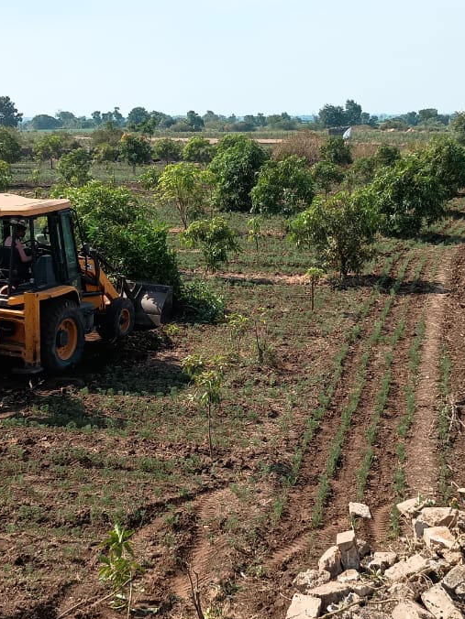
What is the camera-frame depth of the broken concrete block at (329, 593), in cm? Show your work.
Edges: (306, 593), (351, 590)
Real span across the line of sight ≈ 40.3 cm
Span in the image = √((351 - 306)² + (593 - 590)²) = 45 px
Focal length ≈ 730 px
Distance = focal length · real span / span in the image = 730 · 40.3 / 45 = 653.8 cm
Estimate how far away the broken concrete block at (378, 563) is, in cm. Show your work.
Edges: (365, 569), (394, 551)
Real span across the line of sight ≈ 32.4 cm
Span in the image = √((394 - 365)² + (569 - 551)²) = 34 px
Distance = focal length · real span / span in the image = 730 · 32.4 / 34 = 695.6 cm
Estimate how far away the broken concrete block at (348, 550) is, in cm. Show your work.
Edges: (345, 531), (353, 569)
Real span across the line of sight ≈ 37.8 cm
Span in the image = √((353 - 345)² + (569 - 531)²) = 39 px
Distance = focal length · real span / span in the image = 730 · 37.8 / 39 = 707.5 cm
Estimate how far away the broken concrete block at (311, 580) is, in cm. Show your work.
Edges: (293, 584), (329, 572)
Real span across the line of sight ≈ 36.1 cm
Span in the image = √((329 - 293)² + (584 - 572)²) = 38 px
Distance = focal length · real span / span in the image = 730 · 36.1 / 38 = 693.5 cm
